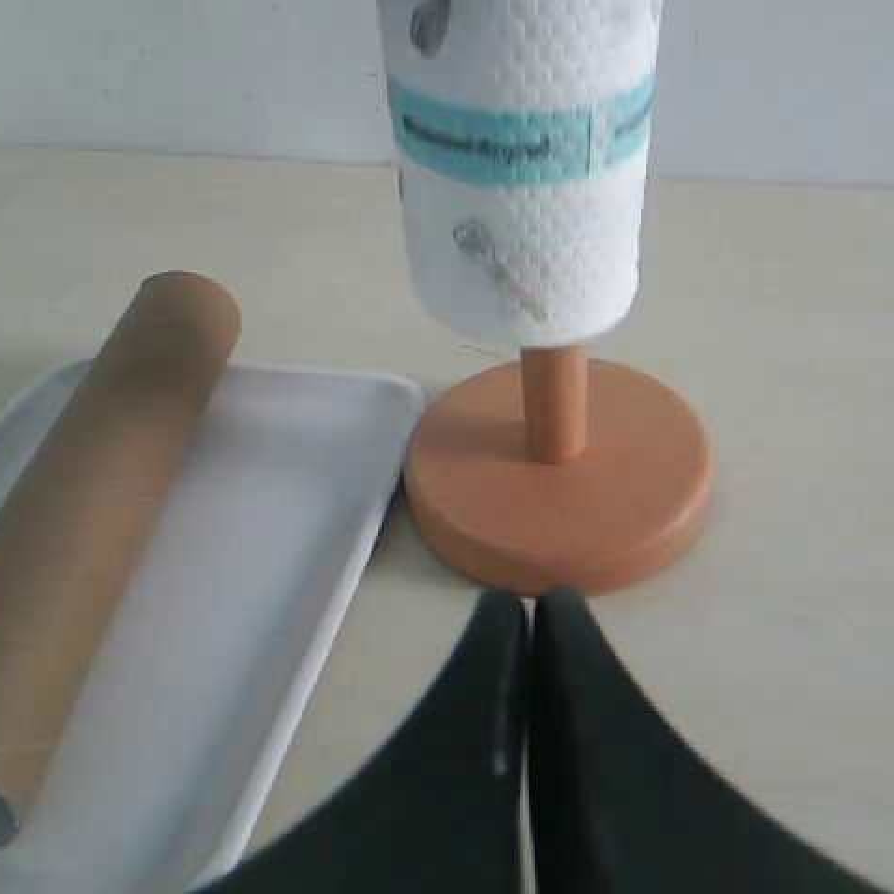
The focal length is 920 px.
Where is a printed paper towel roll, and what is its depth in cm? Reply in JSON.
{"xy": [522, 97], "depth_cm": 22.4}
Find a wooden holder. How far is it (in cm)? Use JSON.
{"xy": [559, 470], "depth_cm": 36.7}
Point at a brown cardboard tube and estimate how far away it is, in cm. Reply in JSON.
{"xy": [45, 576], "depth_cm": 29.7}
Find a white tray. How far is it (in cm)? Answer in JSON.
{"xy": [228, 619], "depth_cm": 33.7}
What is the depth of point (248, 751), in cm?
29.3
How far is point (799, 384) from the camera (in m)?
0.45
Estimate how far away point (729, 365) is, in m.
0.47
